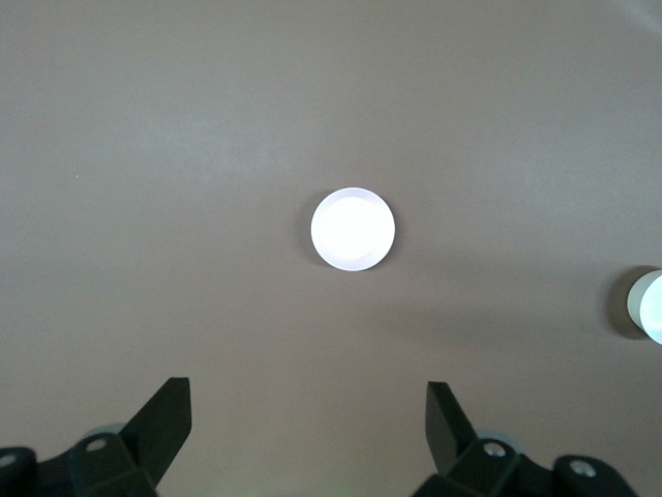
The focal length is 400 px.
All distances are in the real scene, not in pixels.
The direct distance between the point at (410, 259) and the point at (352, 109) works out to 24cm.
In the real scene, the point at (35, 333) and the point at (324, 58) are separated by 64cm, point to point.
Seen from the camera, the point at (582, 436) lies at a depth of 65cm.
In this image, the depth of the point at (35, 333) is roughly 65cm.
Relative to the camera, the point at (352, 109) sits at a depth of 60cm.
